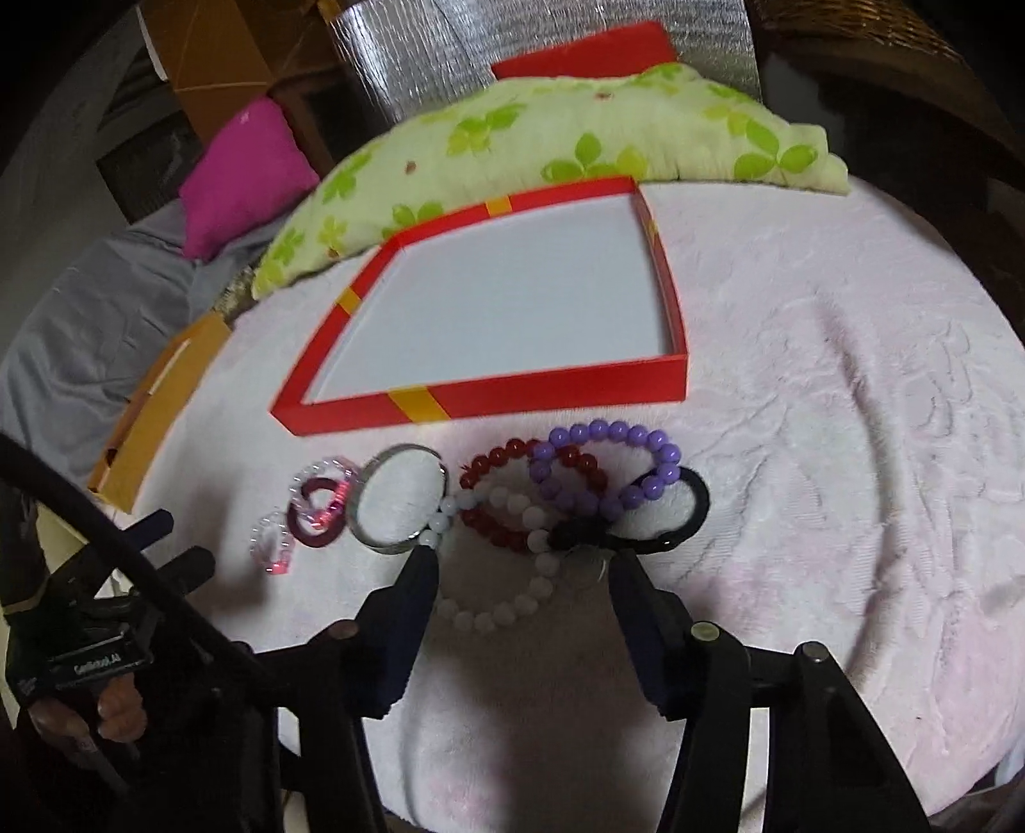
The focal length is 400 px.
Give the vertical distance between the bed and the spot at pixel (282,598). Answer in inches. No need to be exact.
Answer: Its height is 0 in.
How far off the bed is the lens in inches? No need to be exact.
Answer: It's 6 in up.
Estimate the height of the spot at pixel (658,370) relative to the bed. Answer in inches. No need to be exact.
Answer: It's 1 in up.
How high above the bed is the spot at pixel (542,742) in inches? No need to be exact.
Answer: It's 0 in up.
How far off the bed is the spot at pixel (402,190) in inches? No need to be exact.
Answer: It's 2 in up.
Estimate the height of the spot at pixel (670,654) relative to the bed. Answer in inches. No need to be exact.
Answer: Its height is 3 in.
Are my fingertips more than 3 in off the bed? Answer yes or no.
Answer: No
